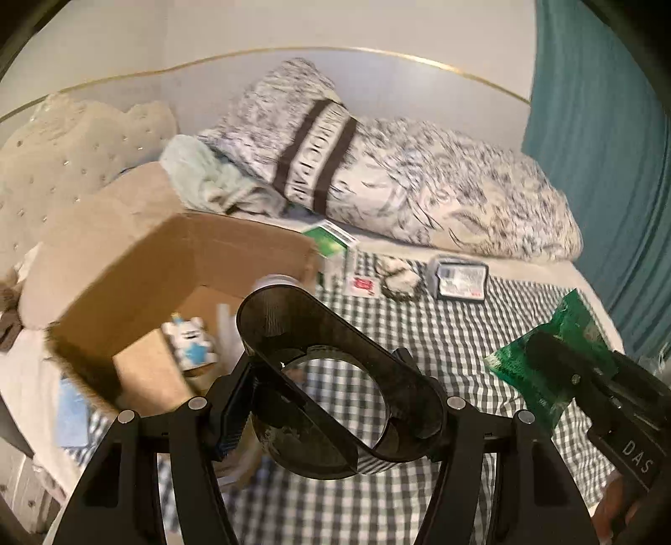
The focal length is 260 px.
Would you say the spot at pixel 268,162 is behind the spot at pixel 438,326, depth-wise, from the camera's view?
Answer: Yep.
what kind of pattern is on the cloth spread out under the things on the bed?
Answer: it has a black and white checked pattern.
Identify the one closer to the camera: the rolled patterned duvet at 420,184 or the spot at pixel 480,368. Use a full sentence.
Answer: Looking at the rolled patterned duvet at 420,184 and the spot at pixel 480,368, what sits nearer the lens is the spot at pixel 480,368.
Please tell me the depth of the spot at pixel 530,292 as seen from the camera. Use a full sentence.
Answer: From the viewpoint of this photo, the spot at pixel 530,292 is 47.5 centimetres away.
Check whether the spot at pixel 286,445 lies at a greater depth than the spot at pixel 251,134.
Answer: Nope.
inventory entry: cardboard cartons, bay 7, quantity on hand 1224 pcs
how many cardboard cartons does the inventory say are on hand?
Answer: the inventory lists 1224 pcs on hand.
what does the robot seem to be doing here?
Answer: packing items into a cardboard box
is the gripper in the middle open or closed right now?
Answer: looks closed
